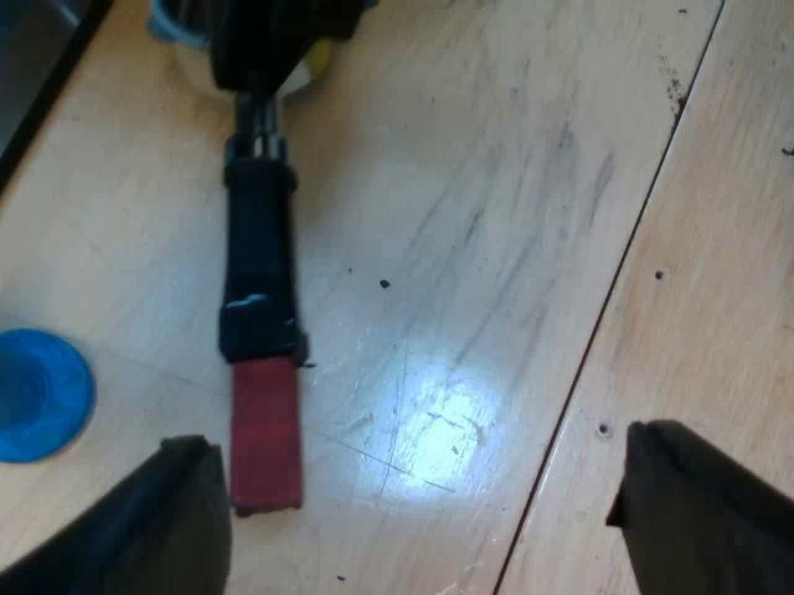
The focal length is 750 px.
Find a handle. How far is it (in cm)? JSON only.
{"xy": [261, 267], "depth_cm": 25.0}
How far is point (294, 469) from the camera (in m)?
0.27
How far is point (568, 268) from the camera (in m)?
0.32
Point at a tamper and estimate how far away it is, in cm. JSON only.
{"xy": [36, 394], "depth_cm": 27.0}
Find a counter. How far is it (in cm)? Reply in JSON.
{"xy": [498, 186], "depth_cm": 32.5}
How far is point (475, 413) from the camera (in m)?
0.30
